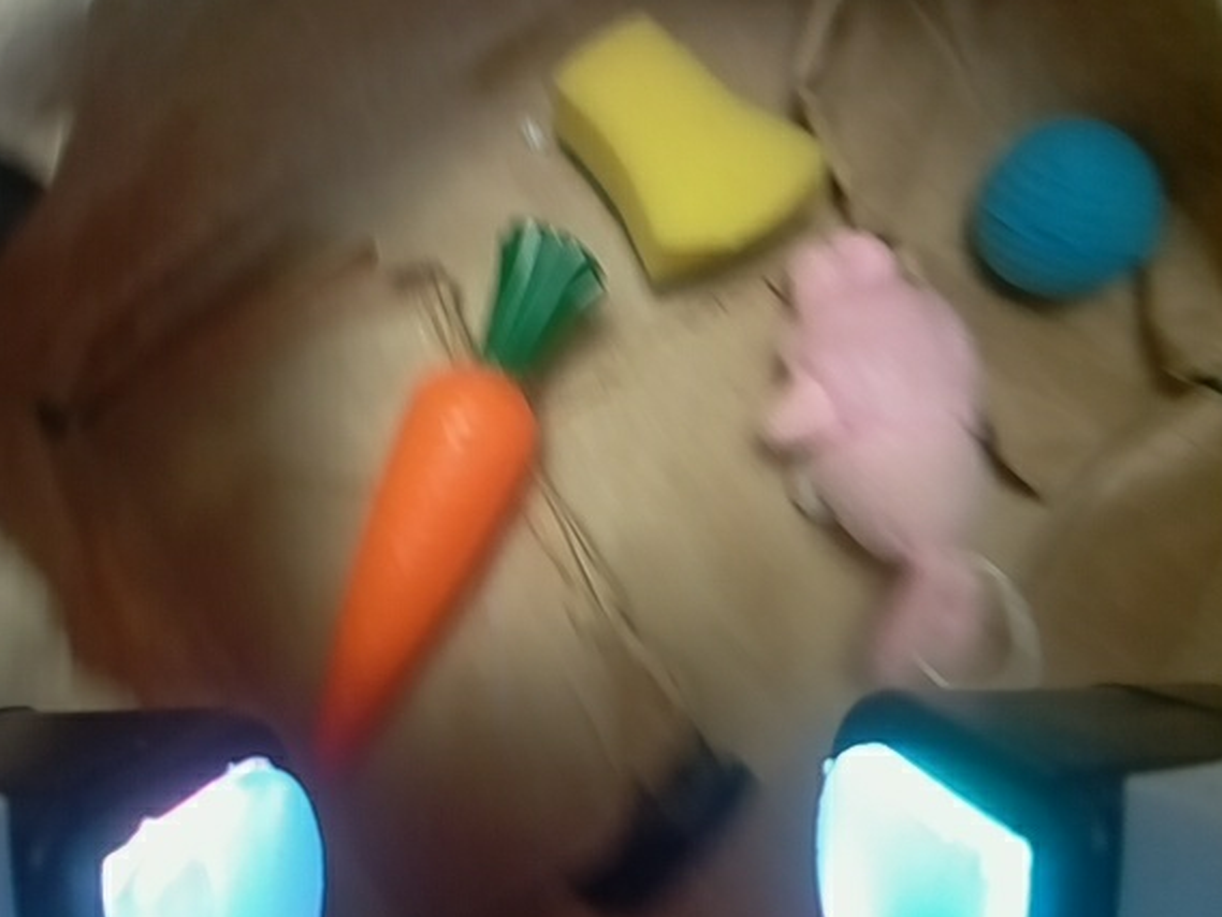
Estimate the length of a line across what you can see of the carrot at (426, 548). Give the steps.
Actual span ≈ 13.0 cm
Edges: (343, 761), (552, 230)
Span in pixels = √((552 - 343)² + (761 - 230)²) = 571 px
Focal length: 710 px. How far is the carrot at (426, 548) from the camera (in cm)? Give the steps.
Distance from the camera = focal length · actual span / span in pixels = 710 · 13.0 / 571 = 16.2 cm
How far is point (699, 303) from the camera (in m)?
0.179
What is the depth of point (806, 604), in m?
0.175
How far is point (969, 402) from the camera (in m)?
0.152
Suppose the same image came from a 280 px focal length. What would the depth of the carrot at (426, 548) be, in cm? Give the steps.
Distance from the camera = focal length · actual span / span in pixels = 280 · 13.0 / 571 = 6.4 cm
